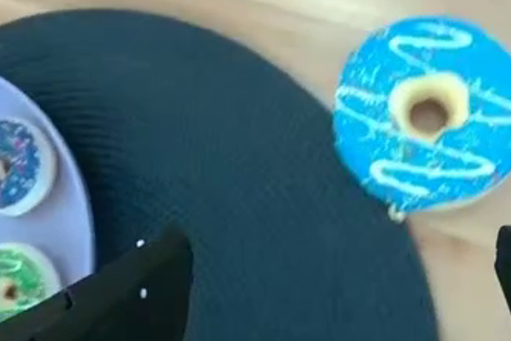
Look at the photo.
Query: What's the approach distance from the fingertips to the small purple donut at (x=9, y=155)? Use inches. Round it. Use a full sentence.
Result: Depth-wise, along the approach, the small purple donut at (x=9, y=155) lies in front of the fingers by 5 in.
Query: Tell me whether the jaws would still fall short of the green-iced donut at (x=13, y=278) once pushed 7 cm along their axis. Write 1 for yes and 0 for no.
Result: 1
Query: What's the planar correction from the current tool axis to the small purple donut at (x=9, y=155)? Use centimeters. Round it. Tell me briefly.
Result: Go 15 cm to the left and 3 cm down.
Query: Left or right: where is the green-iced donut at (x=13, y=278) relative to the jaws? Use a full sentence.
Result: To center on the green-iced donut at (x=13, y=278), the arm must translate left.
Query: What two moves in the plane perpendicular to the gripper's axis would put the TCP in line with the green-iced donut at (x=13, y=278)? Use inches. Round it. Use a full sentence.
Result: The gripper should go 6 in to the left and 3 in down.
